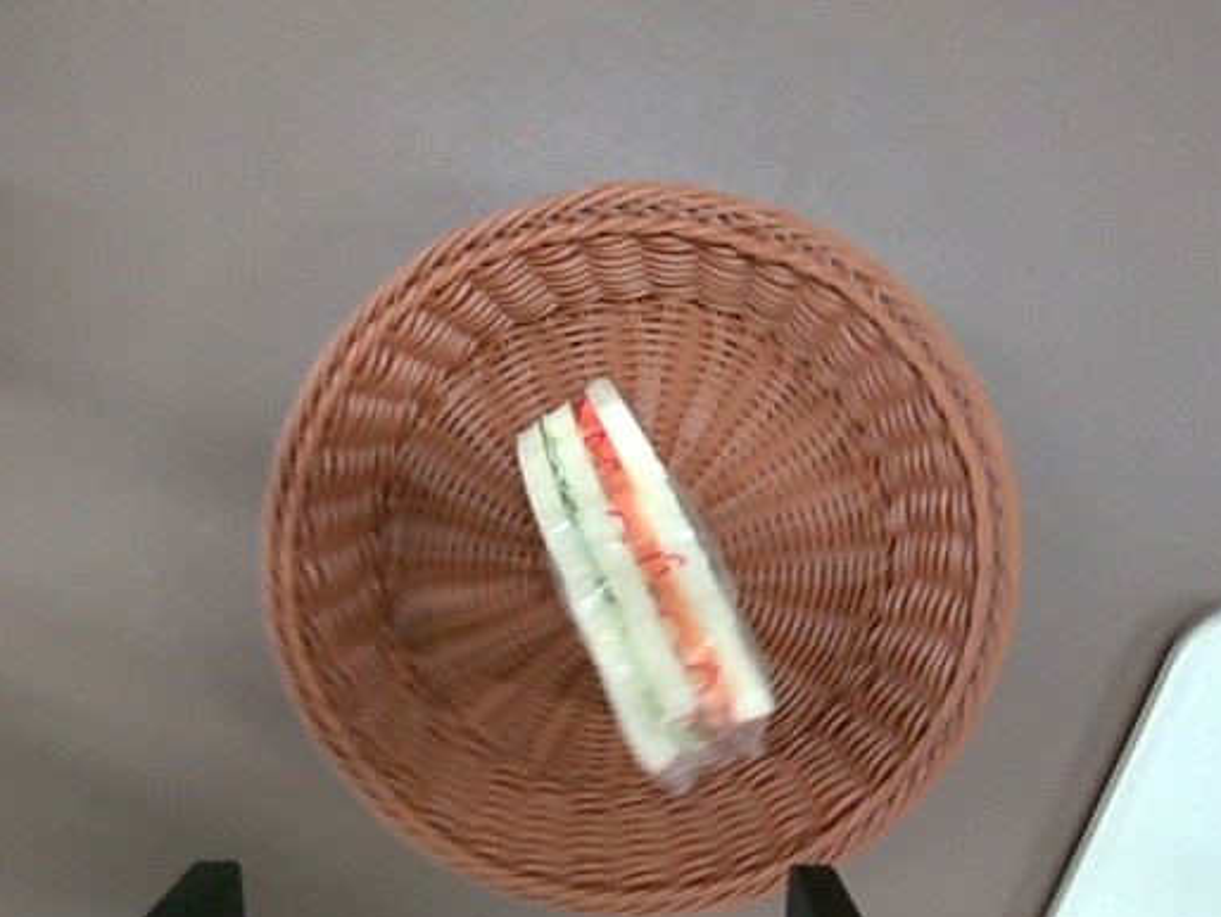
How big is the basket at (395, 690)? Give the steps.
Actual size ~ 28.9 cm
Edges: (380, 811), (904, 287)
Size in the image = sqrt((904 - 380)**2 + (811 - 287)**2) = 741 px
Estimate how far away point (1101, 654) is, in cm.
41.5
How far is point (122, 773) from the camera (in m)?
0.444
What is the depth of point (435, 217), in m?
0.376
